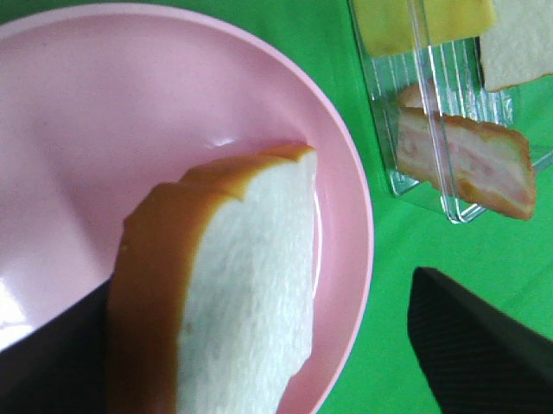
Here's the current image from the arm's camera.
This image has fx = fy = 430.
Input: distance camera the surface at 46,331
Give it in inches. Digits only.
Output: 3.4
Input: How far does the surface at 23,390 sit from the surface at 46,331 in inches? Digits only.
Output: 0.8
Input: need distance the surface at 109,92 to the surface at 243,116
Give it in inches. Digits only.
Output: 2.3
Input: What distance separates the surface at 343,304 from the surface at 127,293 in inches? Digits only.
Output: 6.1
